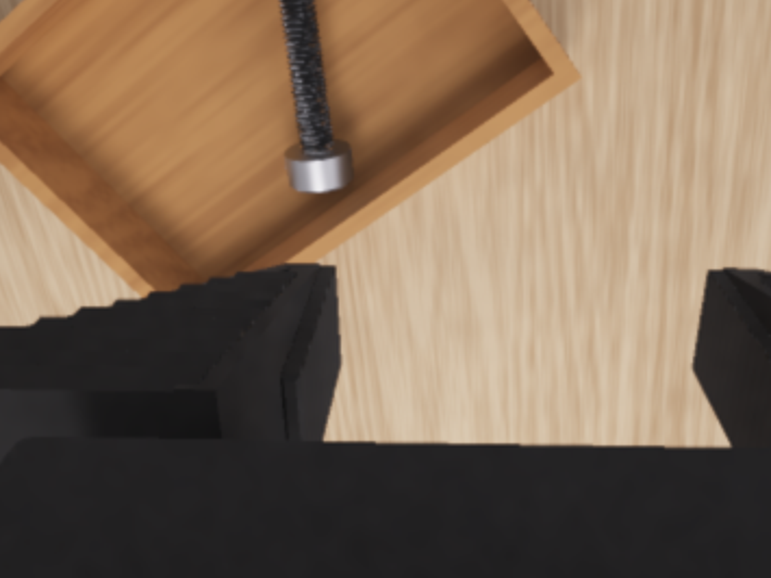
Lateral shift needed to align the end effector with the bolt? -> Around 4.8 cm to the left.
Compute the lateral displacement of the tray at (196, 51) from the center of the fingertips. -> Roughly 8.2 cm to the left.
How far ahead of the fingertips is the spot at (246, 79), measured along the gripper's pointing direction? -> 11.2 cm ahead.
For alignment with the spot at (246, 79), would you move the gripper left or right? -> From what I can see, left.
